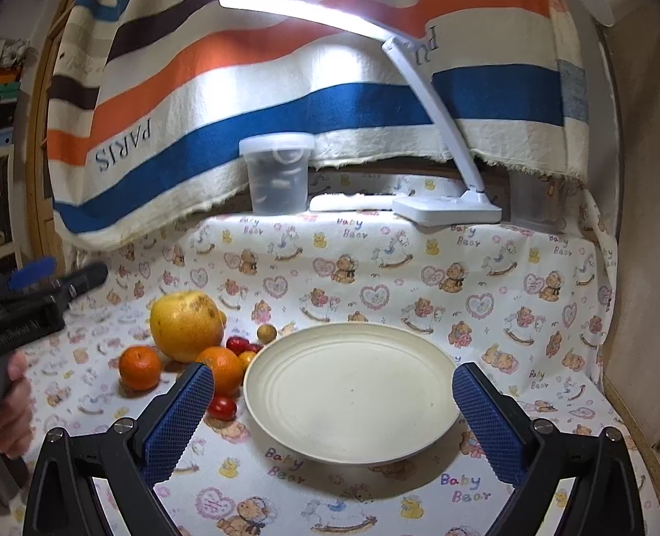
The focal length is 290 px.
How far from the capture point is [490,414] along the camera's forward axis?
0.07 meters

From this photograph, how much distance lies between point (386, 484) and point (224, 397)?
15.3cm

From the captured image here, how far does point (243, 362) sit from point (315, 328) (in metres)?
0.09

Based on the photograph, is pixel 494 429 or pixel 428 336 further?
pixel 428 336

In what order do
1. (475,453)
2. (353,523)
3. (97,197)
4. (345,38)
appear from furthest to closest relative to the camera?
1. (97,197)
2. (345,38)
3. (475,453)
4. (353,523)

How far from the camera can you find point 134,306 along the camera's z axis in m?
0.43

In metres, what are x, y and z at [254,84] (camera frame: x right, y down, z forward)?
(-0.114, -0.279, 0.363)

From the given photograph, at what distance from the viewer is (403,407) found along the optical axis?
228 millimetres

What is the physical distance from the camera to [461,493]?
13.8 cm

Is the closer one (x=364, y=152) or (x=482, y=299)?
(x=482, y=299)

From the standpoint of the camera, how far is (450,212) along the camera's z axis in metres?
0.29

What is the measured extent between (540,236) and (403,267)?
179mm

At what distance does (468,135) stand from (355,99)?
0.15 metres

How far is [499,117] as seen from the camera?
237 mm

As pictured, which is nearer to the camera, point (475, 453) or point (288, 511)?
point (288, 511)

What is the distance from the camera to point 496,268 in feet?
0.99

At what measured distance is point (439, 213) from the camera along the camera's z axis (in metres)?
0.29

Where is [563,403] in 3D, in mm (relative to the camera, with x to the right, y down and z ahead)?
(270, 153, 222)

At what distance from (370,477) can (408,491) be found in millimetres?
30

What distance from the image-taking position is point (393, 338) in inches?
12.46

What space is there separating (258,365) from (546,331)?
1.082 ft

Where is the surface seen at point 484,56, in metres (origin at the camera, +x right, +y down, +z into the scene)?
(0.164, -0.231, 0.214)

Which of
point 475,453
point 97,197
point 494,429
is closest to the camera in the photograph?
point 494,429
